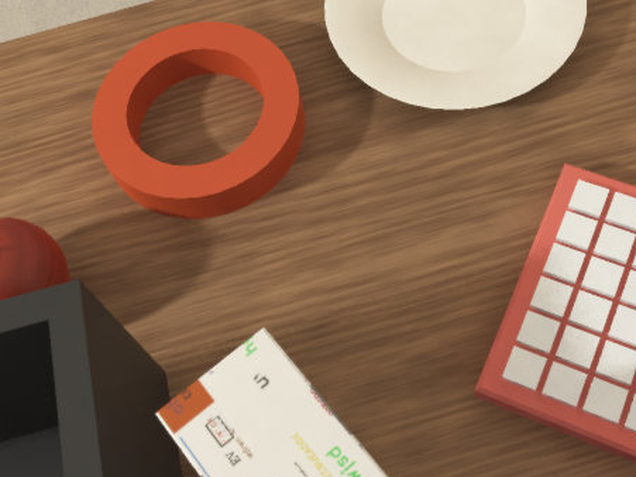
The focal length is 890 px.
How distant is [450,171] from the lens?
47.8 cm

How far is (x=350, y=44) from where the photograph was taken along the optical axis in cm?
50.5

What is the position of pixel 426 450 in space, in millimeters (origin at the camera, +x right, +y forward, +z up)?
(50, 417, -98)

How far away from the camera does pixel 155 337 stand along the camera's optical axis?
45.8cm

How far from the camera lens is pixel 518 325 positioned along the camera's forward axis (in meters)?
0.423

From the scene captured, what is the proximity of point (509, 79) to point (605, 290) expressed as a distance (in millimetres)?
131

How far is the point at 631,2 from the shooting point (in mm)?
511

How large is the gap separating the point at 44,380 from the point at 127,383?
0.134ft

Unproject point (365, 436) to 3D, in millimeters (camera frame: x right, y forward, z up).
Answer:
(23, 424, -93)

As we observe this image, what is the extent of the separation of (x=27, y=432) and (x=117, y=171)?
138mm

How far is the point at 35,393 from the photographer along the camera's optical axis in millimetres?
397

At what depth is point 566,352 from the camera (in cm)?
41.1

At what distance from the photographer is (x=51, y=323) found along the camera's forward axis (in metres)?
0.336

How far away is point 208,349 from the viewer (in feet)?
1.483

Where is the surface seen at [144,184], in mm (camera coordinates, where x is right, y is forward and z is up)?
(-90, 470, 28)

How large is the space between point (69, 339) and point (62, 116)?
0.749 feet
